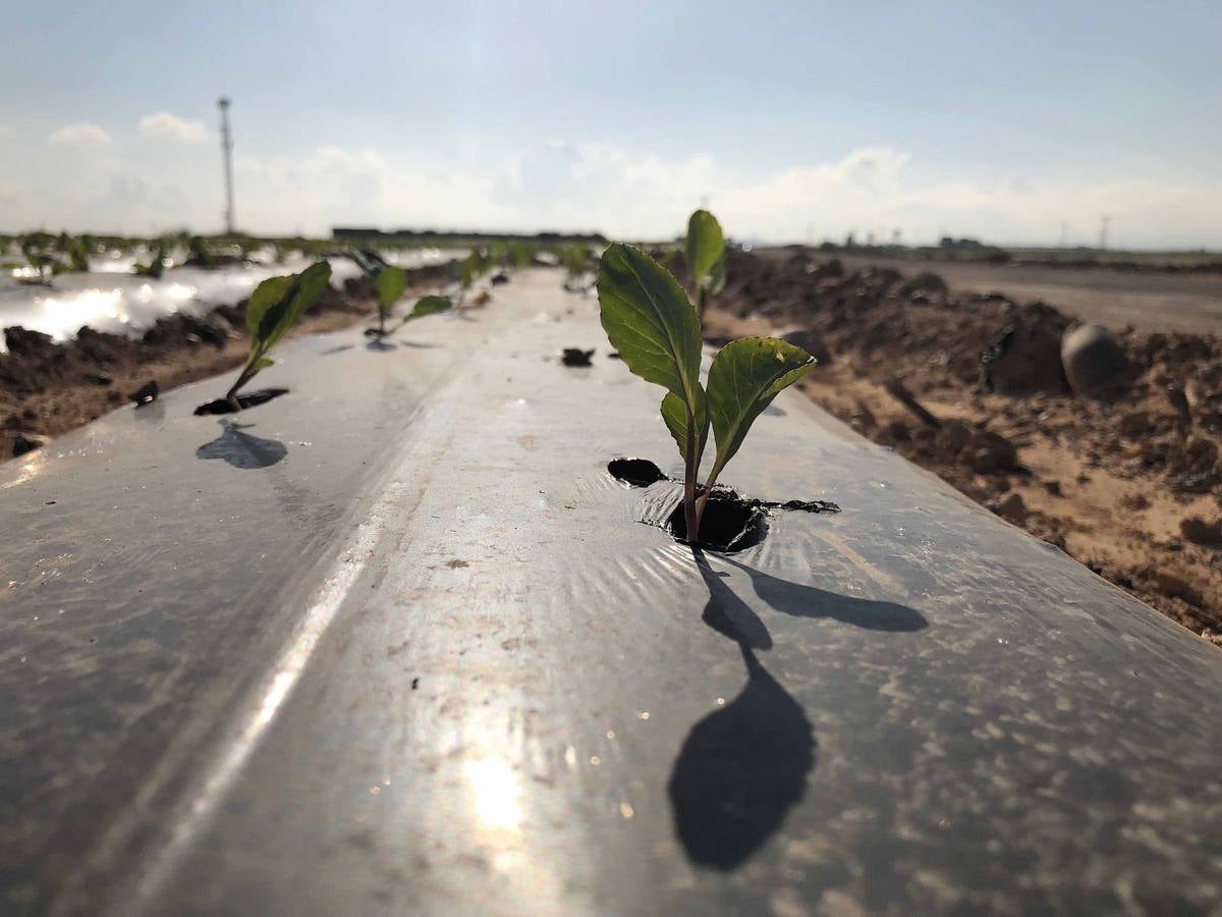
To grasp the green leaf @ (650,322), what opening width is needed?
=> about 33 mm
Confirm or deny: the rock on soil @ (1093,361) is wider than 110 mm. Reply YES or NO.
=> NO
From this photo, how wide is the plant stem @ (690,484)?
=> about 4 mm
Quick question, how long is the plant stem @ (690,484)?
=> about 53 mm
